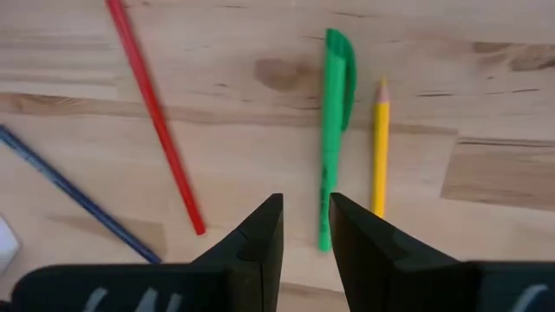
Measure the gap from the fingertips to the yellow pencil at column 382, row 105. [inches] roughly 3.0 inches
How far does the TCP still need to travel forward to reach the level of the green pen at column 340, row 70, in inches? roughly 2.2 inches
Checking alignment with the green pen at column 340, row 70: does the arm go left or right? right
